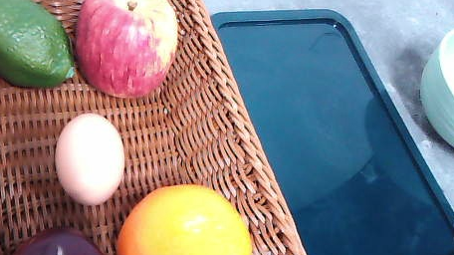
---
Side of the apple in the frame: left.
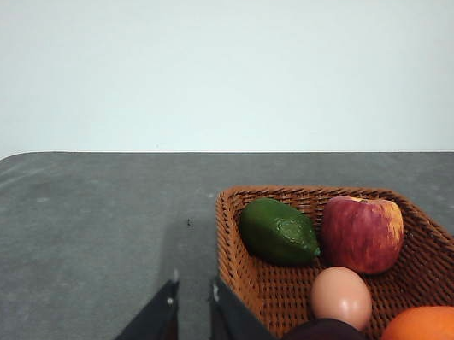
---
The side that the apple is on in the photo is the right.
